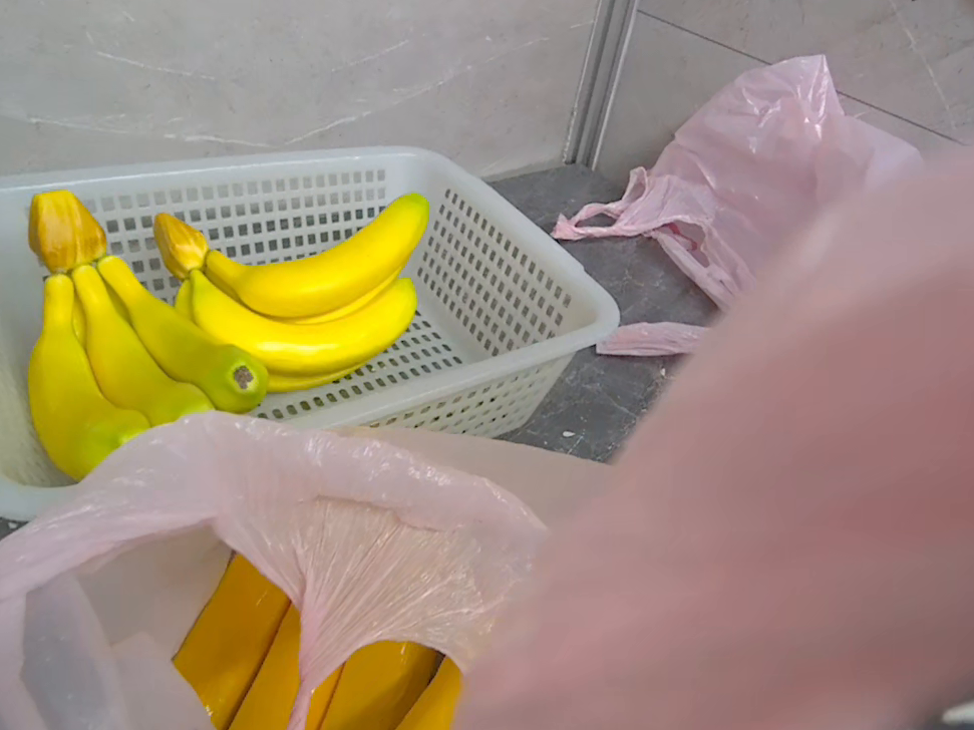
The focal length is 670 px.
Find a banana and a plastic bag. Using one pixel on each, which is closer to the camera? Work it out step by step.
Banana: pixel (303, 350), depth ≈ 42.9 cm
Plastic bag: pixel (771, 157), depth ≈ 66.2 cm
Depths: 42.9 < 66.2
Closer to the camera: banana
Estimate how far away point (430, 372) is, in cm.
51.0
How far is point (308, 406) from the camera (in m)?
0.460
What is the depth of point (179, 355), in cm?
37.2
